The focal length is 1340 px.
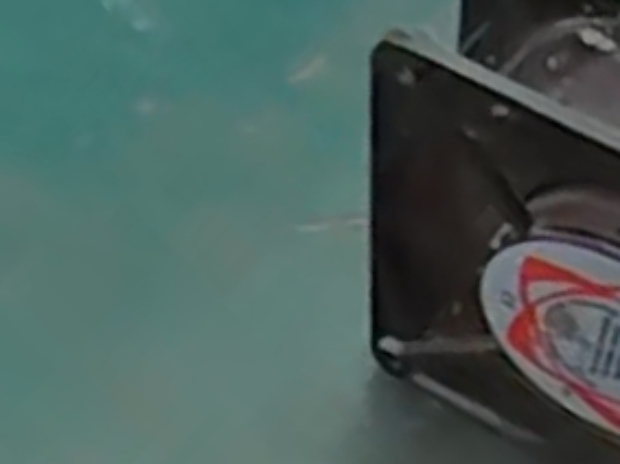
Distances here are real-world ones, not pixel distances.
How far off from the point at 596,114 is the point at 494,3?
1.93 inches

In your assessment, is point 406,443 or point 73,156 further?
point 73,156

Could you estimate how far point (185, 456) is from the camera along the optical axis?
0.34 metres

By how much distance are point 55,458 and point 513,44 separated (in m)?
0.15

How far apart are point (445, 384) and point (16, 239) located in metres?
0.13

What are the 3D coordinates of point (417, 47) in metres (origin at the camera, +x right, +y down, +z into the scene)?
(0.020, -0.034, 0.249)

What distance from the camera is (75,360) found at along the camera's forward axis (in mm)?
356

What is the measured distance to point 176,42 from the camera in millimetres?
424

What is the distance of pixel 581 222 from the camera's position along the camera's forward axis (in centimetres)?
26.1

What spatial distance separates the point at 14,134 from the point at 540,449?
18.0cm

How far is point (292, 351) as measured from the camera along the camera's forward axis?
1.166ft

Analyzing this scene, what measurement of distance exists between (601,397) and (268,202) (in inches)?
5.07

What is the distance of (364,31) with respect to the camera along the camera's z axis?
0.42m

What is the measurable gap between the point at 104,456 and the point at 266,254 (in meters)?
0.07

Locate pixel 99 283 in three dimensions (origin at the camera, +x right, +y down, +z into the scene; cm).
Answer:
(-5.7, 1.4, 37.1)

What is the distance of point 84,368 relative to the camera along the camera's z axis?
0.35 m

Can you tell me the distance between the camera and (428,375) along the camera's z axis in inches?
13.40

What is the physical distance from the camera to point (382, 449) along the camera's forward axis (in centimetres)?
33.3

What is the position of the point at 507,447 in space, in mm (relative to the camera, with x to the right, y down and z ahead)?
(49, 54, 330)
